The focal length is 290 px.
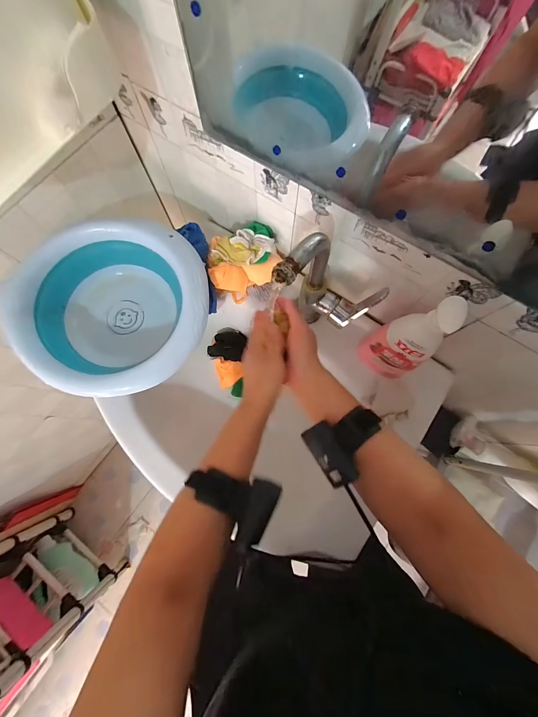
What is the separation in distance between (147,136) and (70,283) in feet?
0.969

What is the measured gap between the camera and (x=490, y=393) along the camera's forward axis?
0.548 metres

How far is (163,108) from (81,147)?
15.7 cm

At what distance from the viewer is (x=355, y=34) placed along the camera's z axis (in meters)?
0.964

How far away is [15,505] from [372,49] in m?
1.935

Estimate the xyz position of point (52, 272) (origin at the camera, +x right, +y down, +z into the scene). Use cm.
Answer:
(-35.1, -14.1, 45.7)

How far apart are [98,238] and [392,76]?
1.254m

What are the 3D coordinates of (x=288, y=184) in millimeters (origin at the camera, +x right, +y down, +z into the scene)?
(27, -244, 392)

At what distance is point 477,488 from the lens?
694 millimetres

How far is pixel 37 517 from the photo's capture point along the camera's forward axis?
3.270 ft

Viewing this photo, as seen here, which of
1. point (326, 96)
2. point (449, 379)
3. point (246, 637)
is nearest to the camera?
point (246, 637)

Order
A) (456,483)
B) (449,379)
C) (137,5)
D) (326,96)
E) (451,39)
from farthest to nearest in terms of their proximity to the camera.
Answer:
1. (451,39)
2. (456,483)
3. (326,96)
4. (449,379)
5. (137,5)

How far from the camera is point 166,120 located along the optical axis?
42.9 centimetres

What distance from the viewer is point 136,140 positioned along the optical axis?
1.717 ft

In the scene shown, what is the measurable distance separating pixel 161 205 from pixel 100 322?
1.108ft

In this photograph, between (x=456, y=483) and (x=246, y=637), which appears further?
(x=456, y=483)

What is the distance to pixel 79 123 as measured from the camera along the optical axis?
0.953ft

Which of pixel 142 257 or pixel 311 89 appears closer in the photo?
pixel 142 257

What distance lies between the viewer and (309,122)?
0.608m

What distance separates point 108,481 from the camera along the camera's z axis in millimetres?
1255

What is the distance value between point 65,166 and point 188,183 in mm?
199

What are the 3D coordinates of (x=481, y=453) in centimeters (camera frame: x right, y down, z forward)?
(45.2, 20.0, 63.8)

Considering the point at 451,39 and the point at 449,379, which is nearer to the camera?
the point at 449,379
